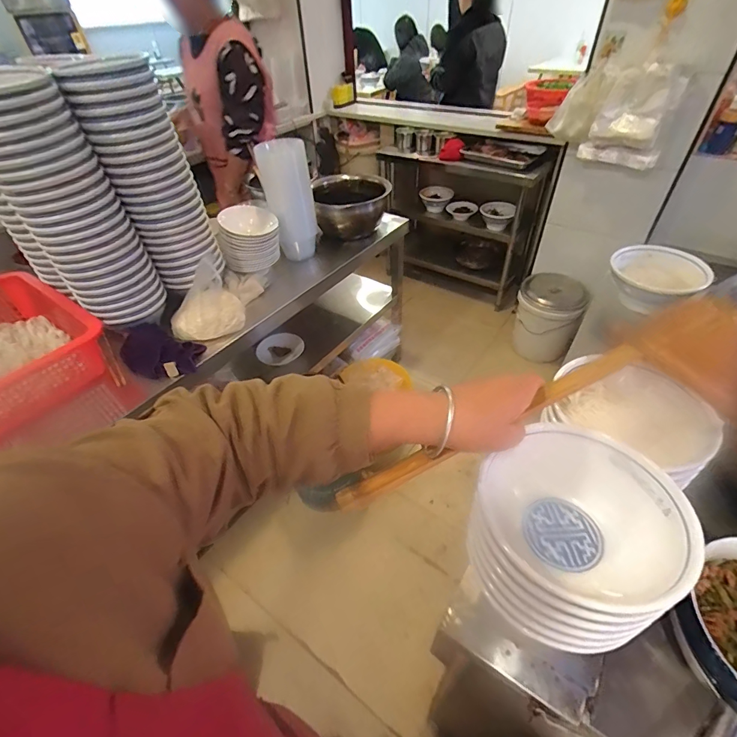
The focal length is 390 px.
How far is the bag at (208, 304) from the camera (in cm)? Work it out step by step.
Edges: (206, 256), (206, 342)
Real size ≈ 23.0 cm
Size in the image = 342 − 256 = 86 px
Depth = focal length × real size / size in the image = 390 × 23.0 / 86 = 104.3 cm
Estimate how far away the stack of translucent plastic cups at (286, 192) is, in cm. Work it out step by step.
Edges: (277, 139), (298, 261)
Real size ≈ 42.1 cm
Size in the image = √((298 − 277)² + (261 − 139)²) = 124 px
Depth = focal length × real size / size in the image = 390 × 42.1 / 124 = 132.4 cm
